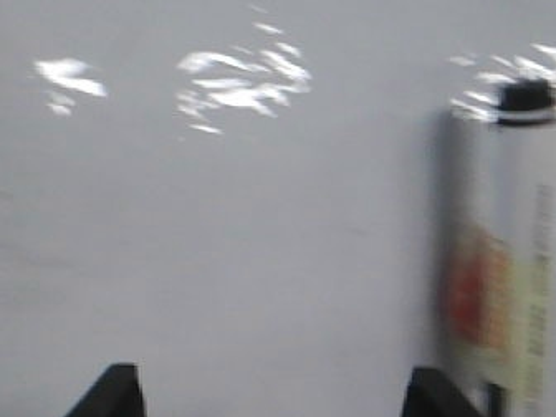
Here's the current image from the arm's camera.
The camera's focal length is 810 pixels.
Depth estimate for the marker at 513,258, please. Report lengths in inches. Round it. 9in.
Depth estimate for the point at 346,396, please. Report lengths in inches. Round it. 10in.
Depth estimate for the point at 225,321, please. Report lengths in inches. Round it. 9in.
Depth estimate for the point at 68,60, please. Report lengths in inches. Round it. 8in.
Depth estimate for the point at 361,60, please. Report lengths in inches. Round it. 9in.
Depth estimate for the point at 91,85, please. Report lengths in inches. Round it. 8in.
